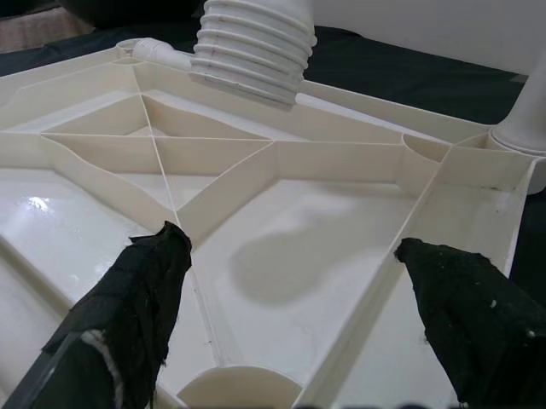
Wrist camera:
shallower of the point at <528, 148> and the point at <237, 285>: the point at <237, 285>
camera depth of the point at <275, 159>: 9.5 inches
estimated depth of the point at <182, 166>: 9.9 inches
